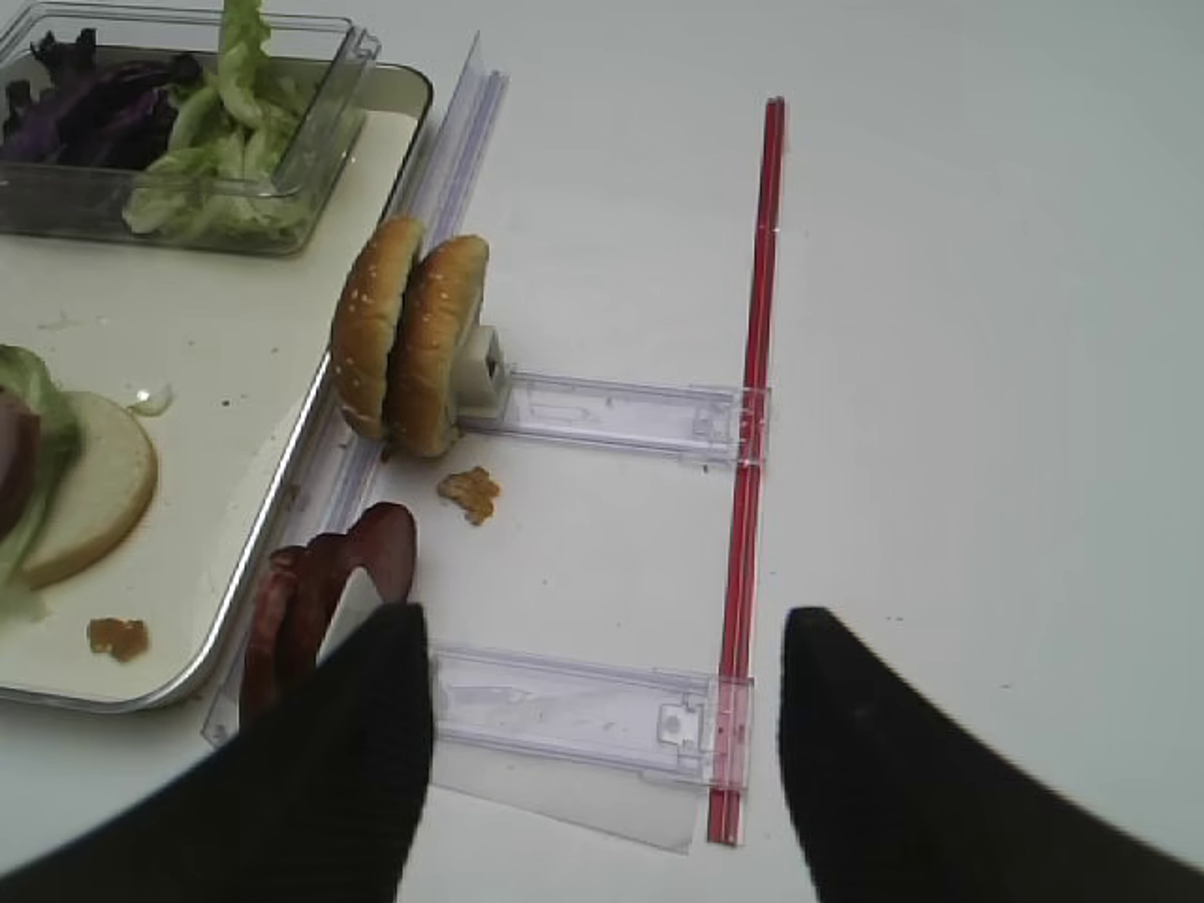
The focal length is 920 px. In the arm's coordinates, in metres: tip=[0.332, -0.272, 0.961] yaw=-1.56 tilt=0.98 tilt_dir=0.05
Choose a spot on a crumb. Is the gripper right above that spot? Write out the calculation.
Crumb: at (469, 493)
Going straight down, the gripper lands: below the picture
Gap right in the picture ~ -0.066 m
Gap up in the picture ~ 0.151 m
Picture right, in the arm's axes = (cos(yaw), sin(yaw)) = (cos(-1.56), sin(-1.56)) = (0.011, -1.000)
Picture up, in the arm's axes = (-sin(yaw), cos(yaw)) = (1.000, 0.011)
Move = gap right * picture right + gap up * picture up = -0.066 * (0.011, -1.000) + 0.151 * (1.000, 0.011) = (0.150, 0.068) m
Target = tip + move = (0.332, -0.272) + (0.150, 0.068) = (0.482, -0.204) m
Length of the move = sqrt(0.150**2 + 0.068**2) = 0.165 m
Lined up (within 0.02 m)? 0.165 >= 0.02, so no
